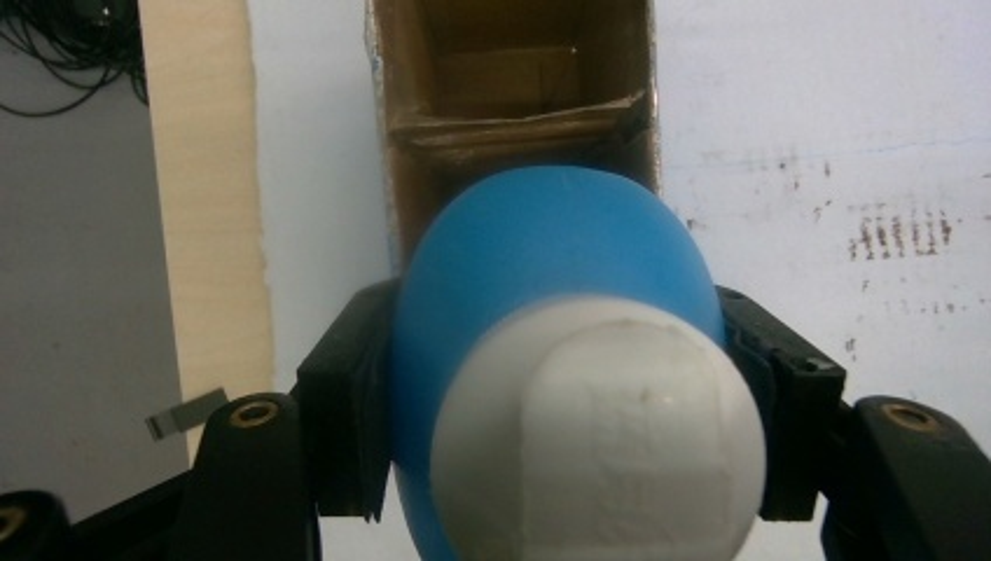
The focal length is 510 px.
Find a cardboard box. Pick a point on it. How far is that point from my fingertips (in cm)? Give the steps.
Where the fingertips would meet: at (539, 314), depth: about 11.4 cm
Cardboard box: at (515, 78), depth: about 35.1 cm
Forward = object depth - fingertip depth = 35.1 - 11.4 = 23.7 cm
Right of the fingertips: about 0.4 cm
Down from the fingertips: about -14.8 cm
Straight-line distance = sqrt(forward^2 + right^2 + down^2) = sqrt(23.7^2 + 0.4^2 + (-14.8)^2) = 27.9 cm
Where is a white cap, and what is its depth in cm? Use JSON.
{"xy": [597, 461], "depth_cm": 5.3}
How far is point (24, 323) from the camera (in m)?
1.061
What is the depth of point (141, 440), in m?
1.065
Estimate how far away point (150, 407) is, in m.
1.059
